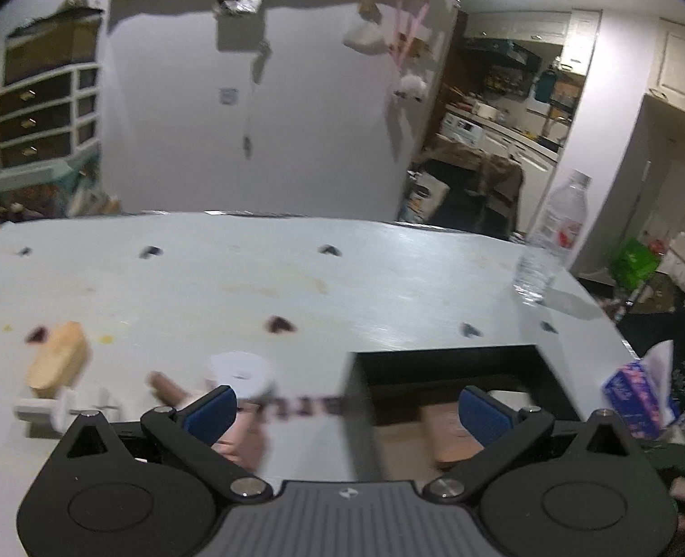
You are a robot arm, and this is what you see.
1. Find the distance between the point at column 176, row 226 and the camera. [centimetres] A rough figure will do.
47 centimetres
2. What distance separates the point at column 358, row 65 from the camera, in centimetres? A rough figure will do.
91 centimetres
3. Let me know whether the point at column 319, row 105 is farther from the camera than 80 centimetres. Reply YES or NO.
YES
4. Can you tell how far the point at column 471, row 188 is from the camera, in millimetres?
1128 millimetres
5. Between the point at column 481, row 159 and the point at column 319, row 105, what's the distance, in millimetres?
585 millimetres
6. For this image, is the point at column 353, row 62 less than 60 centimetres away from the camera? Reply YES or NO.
NO
